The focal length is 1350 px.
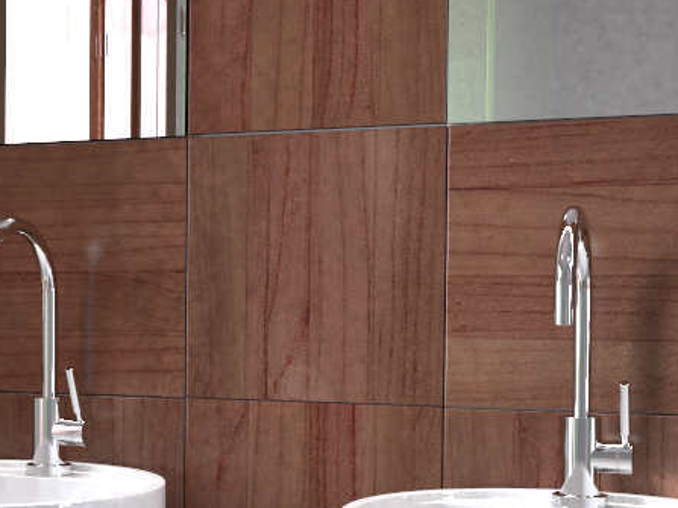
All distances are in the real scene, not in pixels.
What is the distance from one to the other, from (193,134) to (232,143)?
0.18 feet

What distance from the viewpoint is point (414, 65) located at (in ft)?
5.13

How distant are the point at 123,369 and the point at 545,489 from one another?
1.73 ft

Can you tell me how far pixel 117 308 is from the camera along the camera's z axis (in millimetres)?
1652

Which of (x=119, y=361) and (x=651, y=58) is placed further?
(x=119, y=361)

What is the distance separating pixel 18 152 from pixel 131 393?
1.13 feet

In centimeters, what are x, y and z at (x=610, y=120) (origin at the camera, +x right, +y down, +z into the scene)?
(29, -14, 150)

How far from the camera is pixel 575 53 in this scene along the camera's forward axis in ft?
4.96

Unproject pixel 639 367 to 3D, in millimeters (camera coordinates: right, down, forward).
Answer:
(319, 123, 1482)

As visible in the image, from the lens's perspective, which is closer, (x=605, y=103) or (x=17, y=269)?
(x=605, y=103)

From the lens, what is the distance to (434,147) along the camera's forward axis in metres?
1.55

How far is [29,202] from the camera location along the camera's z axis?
1692 millimetres

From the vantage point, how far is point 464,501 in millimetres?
1459

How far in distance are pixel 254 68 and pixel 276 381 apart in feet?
1.22

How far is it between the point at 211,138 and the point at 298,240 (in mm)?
166

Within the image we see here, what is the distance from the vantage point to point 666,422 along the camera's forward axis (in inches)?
57.9

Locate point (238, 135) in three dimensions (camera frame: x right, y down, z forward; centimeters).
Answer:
(-12, -14, 162)

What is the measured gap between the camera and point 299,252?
1591 millimetres

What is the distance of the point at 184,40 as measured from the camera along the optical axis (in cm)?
164

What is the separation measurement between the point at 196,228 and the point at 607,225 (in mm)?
477

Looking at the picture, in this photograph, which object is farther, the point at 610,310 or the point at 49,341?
the point at 49,341
